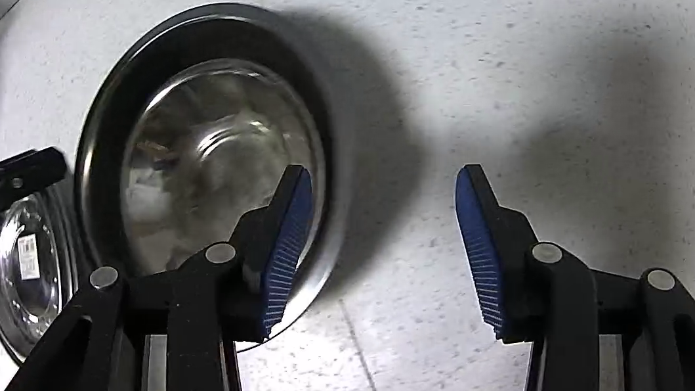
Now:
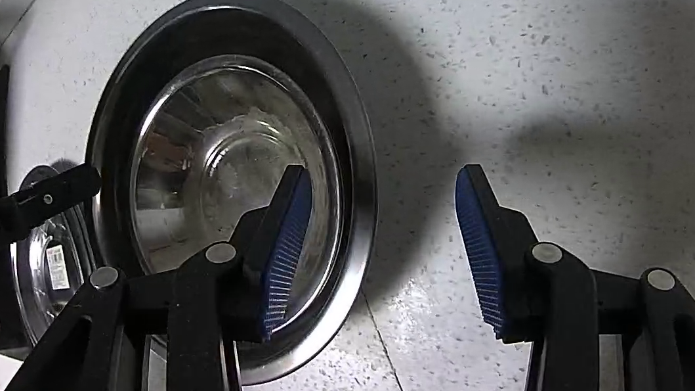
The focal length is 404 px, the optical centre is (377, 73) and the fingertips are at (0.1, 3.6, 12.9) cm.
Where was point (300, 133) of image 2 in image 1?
[291, 133]
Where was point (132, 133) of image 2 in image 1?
[127, 125]
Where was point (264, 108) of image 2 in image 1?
[255, 109]
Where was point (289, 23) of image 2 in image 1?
[287, 36]
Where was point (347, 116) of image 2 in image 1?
[335, 121]
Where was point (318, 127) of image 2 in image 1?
[310, 128]
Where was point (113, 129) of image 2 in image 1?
[108, 120]
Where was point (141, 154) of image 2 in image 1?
[134, 145]
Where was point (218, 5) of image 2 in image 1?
[222, 15]
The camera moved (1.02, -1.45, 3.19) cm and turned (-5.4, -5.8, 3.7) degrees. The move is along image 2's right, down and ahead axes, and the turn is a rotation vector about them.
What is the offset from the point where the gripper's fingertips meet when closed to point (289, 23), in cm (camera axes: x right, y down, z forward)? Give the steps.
Same point in image 1: (287, 36)
Lens distortion: small
Without the rotation = (287, 36) rotated by (5.4, 5.8, -3.7) degrees = (325, 3)
Disparity in x = 325 - 289 = 36 px
Pixels from centre = 325 - 377 = -52 px
Depth = (focal length · move right - pixels from centre · move ahead) / disparity = (404 · 1.02 - (-52) · 3.19) / 36 = (412.08 - (-165.88)) / 36 = 577.96 / 36 = 16.1 cm
Right of the camera = (x - centre x) · depth / focal length = (289 - 377) · 16.1 / 404 = -3.5 cm
Down from the camera = (y - centre y) · depth / focal length = (23 - 73) · 16.1 / 404 = -2.0 cm
From the fingertips = (right, down, depth) - fingertips = (-3.5, -2.0, 16.1) - (0.1, 3.6, 12.9) = (-3.6, -5.6, 3.2) cm
Between the fingers? no
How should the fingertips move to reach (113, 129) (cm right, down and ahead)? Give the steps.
Same point in image 1: (108, 120)
Lens distortion: large, but it has little effect on this depth
Without the rotation = (108, 120) rotated by (5.4, 5.8, -3.7) degrees = (167, 95)
Disparity in x = 167 - 113 = 54 px
Pixels from centre = 167 - 377 = -210 px
Depth = (focal length · move right - pixels from centre · move ahead) / disparity = (404 · 1.02 - (-210) · 3.19) / 54 = (412.08 - (-669.9)) / 54 = 1081.98 / 54 = 20.0 cm
Right of the camera ≈ -15.6 cm
Down from the camera ≈ 3.3 cm
From the fingertips = (right, down, depth) - fingertips = (-15.6, 3.3, 20.0) - (0.1, 3.6, 12.9) = (-15.7, -0.3, 7.1) cm
Between the fingers? no
